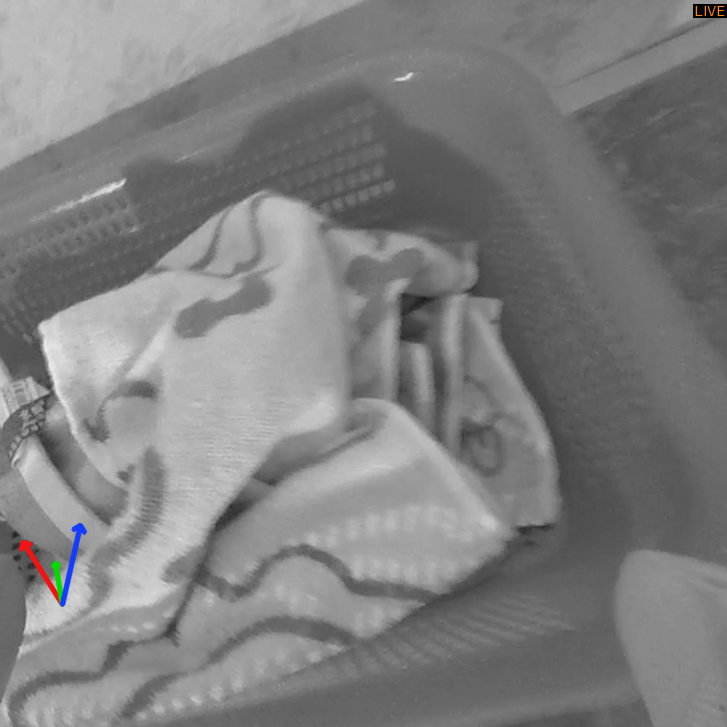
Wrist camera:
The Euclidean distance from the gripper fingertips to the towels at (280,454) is 125 mm.
